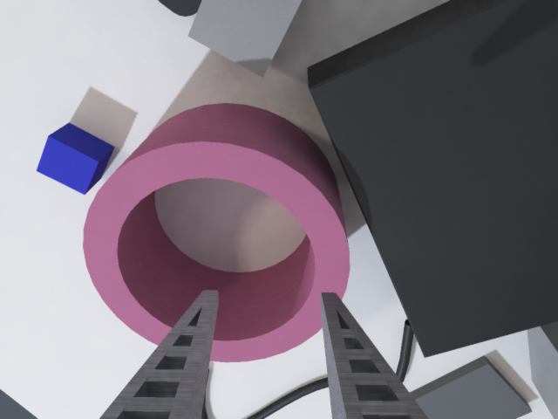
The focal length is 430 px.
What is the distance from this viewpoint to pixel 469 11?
13.2 centimetres

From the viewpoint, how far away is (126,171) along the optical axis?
0.482ft

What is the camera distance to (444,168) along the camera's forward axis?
0.15 metres

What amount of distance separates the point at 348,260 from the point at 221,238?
0.08m

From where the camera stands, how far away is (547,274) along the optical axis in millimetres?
172

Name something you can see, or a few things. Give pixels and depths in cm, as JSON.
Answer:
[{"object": "block", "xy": [75, 158], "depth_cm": 17.9}, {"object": "box", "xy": [456, 162], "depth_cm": 15.1}, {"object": "tile", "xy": [472, 394], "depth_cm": 25.3}]

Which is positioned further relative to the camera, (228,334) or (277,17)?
(228,334)

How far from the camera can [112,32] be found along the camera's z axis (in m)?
0.17

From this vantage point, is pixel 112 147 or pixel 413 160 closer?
pixel 413 160

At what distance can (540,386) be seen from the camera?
0.24 meters

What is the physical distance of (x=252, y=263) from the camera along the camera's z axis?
0.22 m

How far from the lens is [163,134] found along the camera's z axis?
0.16 metres

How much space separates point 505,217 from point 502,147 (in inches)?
1.12

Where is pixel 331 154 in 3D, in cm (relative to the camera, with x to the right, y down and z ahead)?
(2.3, -2.5, 19.2)

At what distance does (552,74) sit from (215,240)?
154mm

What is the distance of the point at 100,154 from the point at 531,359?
25.0cm

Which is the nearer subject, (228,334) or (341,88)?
(341,88)

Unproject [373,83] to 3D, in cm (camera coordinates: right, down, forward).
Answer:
(3.1, -4.1, 13.9)
